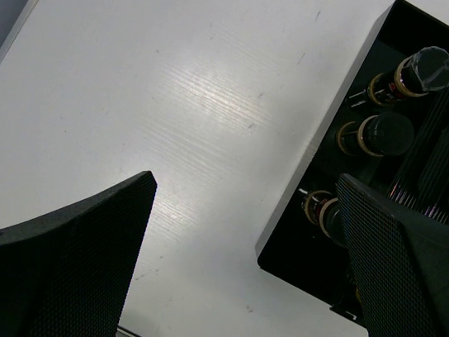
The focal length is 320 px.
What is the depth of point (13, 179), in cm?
36.3
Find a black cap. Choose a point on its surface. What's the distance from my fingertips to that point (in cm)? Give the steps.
Where the fingertips would meet: at (244, 179), depth: about 14.9 cm
Black cap: at (389, 134), depth: about 28.0 cm
Ahead = object depth - fingertip depth = 28.0 - 14.9 = 13.1 cm
Right of the fingertips: about 12.1 cm
Down from the fingertips: about -2.3 cm
Straight-line distance = sqrt(ahead^2 + right^2 + down^2) = sqrt(13.1^2 + 12.1^2 + (-2.3)^2) = 18.0 cm
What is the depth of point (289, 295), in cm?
37.3
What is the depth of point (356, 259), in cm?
12.1
